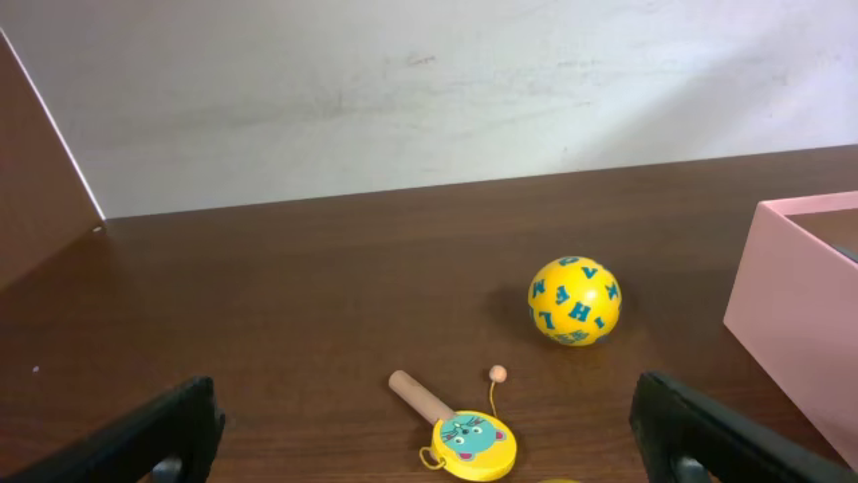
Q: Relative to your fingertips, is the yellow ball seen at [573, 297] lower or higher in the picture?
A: higher
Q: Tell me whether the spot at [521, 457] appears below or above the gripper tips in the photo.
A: below
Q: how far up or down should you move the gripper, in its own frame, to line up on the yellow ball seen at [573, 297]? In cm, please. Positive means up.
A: -9
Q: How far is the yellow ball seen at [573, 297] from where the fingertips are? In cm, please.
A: 23
